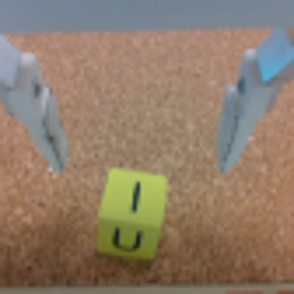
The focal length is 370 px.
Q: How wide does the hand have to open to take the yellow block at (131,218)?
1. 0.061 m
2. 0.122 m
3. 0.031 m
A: 3. 0.031 m
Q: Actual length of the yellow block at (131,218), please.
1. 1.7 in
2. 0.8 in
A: 1. 1.7 in
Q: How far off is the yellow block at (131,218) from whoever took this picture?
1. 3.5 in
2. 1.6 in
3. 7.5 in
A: 3. 7.5 in
